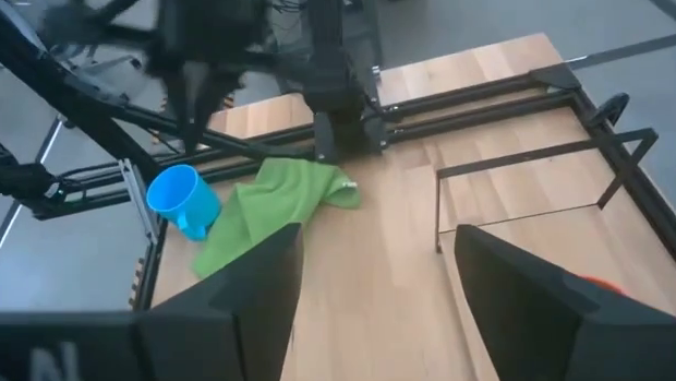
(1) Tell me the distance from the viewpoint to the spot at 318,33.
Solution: 49.1 centimeters.
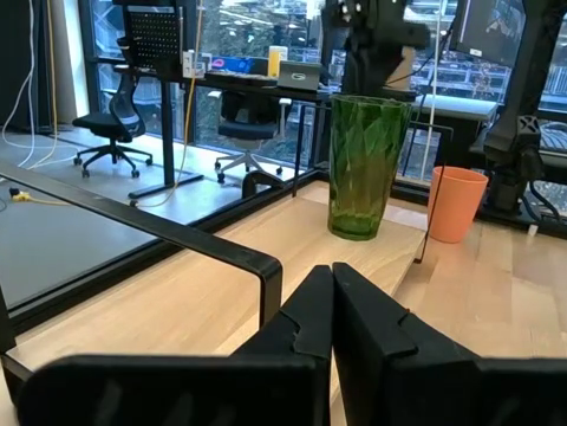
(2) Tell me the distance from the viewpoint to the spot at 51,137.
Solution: 417.3 centimeters.
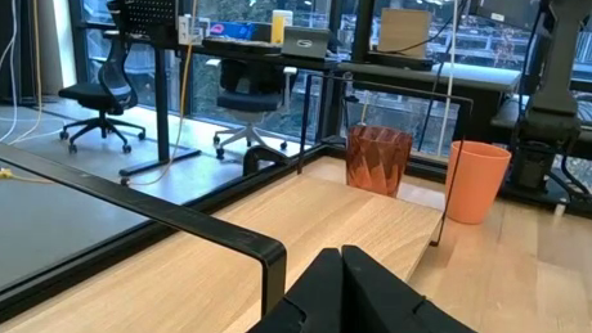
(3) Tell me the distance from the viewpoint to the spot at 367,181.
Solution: 55.7 centimeters.
